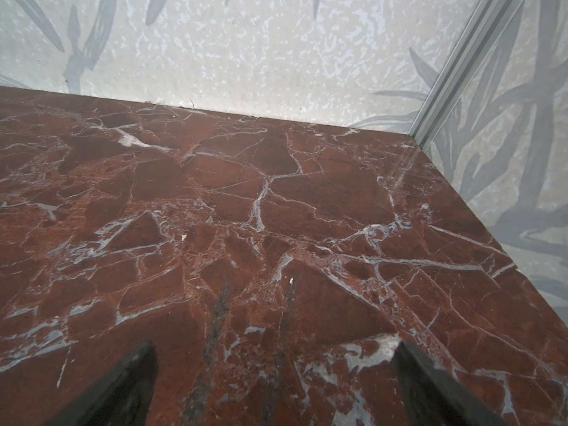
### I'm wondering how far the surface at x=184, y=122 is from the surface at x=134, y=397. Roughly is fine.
About 33 centimeters.

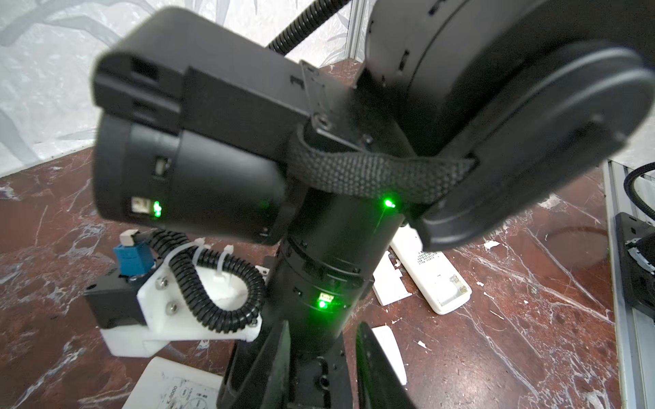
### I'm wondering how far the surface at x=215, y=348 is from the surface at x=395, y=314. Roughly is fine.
About 19 centimeters.

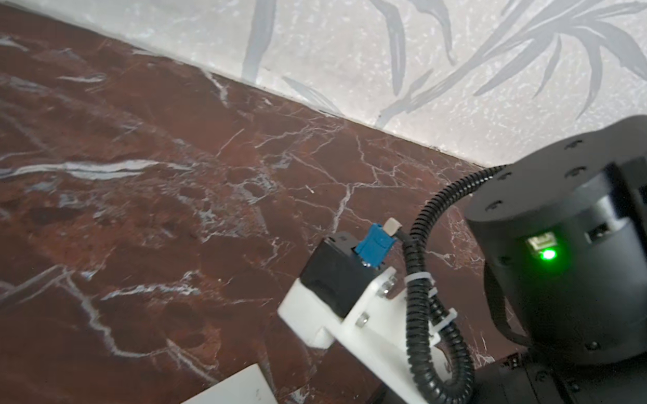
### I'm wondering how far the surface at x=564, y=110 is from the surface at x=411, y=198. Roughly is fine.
About 39 centimeters.

